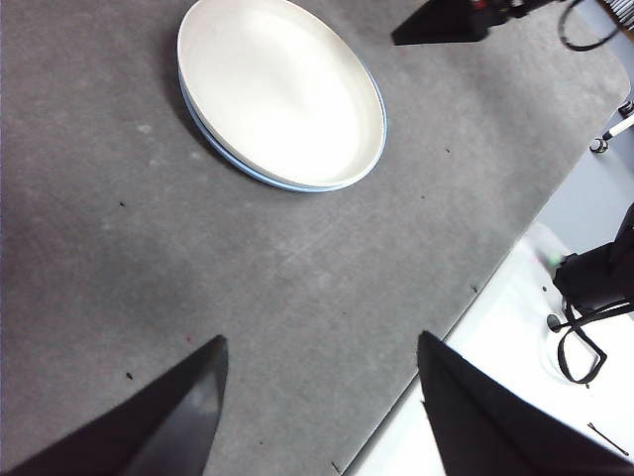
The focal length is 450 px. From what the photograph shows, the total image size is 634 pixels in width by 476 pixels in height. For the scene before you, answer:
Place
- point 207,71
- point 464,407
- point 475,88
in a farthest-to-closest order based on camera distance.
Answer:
1. point 475,88
2. point 207,71
3. point 464,407

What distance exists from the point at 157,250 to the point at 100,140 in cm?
9.6

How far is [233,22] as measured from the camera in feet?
1.397

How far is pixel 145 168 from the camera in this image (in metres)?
0.349

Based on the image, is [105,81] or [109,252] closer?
[109,252]

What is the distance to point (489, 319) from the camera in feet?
1.463

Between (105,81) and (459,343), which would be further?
(459,343)

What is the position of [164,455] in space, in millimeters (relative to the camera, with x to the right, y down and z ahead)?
(-30, 41, 84)

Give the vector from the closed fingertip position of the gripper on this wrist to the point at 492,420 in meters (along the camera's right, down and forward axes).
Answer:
(0.028, 0.002, -0.045)

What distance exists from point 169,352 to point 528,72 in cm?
60.7

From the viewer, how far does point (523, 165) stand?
561 millimetres

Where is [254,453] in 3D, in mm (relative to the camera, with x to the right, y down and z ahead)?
(-48, 147, 309)

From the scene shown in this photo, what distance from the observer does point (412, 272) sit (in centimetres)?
42.6

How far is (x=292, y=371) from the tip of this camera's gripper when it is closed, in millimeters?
230

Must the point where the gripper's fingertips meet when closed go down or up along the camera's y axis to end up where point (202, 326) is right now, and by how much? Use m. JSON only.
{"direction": "down", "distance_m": 0.034}

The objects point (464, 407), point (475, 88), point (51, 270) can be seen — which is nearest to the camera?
point (464, 407)

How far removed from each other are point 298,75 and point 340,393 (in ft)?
0.994

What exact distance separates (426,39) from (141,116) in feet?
0.805

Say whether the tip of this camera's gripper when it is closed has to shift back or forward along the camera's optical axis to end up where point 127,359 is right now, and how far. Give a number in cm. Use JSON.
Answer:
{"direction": "forward", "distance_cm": 17.2}

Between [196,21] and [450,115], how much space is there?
30.0 cm

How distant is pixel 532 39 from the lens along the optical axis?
0.686 m

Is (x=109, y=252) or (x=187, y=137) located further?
(x=187, y=137)

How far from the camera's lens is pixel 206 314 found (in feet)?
1.075

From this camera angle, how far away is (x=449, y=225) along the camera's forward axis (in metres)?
0.469

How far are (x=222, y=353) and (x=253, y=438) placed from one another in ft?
0.742

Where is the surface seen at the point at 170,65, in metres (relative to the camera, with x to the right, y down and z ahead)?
(-0.134, -0.151, 0.395)

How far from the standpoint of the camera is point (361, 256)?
407 mm
